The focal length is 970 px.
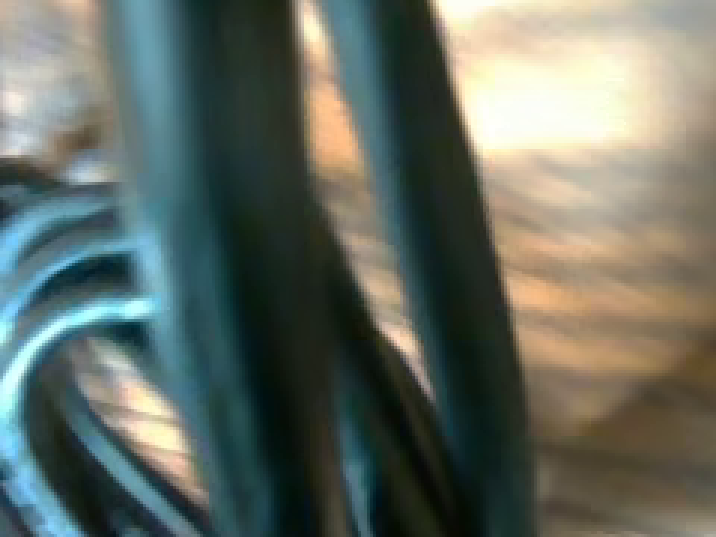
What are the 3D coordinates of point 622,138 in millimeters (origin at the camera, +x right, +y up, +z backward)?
(22, 11, -77)

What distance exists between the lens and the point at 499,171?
8.6 centimetres

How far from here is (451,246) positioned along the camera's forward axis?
0.227 ft

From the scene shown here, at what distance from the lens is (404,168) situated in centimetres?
6.7

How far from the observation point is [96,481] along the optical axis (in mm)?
128

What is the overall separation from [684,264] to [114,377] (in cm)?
8.6

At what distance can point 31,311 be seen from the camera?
4.65 inches

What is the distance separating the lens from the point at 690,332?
3.22 inches

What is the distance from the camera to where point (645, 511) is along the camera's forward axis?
0.318 feet

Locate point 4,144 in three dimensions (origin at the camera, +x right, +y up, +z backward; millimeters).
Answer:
(-47, 17, -138)

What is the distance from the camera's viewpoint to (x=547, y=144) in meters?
0.081

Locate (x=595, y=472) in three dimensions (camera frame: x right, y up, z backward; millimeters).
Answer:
(25, -21, -98)

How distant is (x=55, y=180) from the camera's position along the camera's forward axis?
135 millimetres
